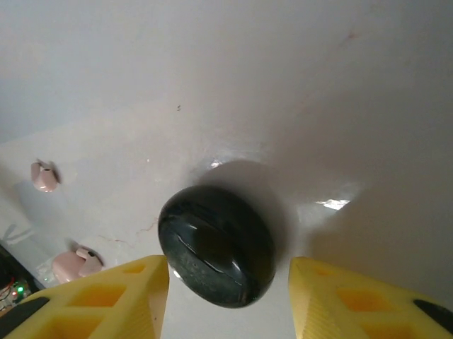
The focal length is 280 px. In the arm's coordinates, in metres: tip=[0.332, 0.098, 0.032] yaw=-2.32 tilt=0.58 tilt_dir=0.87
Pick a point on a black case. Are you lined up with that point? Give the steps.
Black case: at (216, 244)
Spot straight below the gripper: (229, 268)
Error right in the image ≈ -0.004 m
Error up in the image ≈ 0.010 m
Image right, in the arm's axes = (cos(yaw), sin(yaw)) = (cos(-2.32), sin(-2.32)) = (-0.681, -0.732)
Image up, in the arm's axes = (-sin(yaw), cos(yaw)) = (0.732, -0.681)
Move = error right × image right + error up × image up = -0.004 × (-0.681, -0.732) + 0.010 × (0.732, -0.681) = (0.010, -0.004) m
Goal = tip + move = (0.332, 0.098) + (0.010, -0.004) = (0.342, 0.094) m
Length of the move = √(0.010² + (-0.004)²) = 0.011 m
Lined up (within 0.02 m)? 0.011 < 0.02, so yes
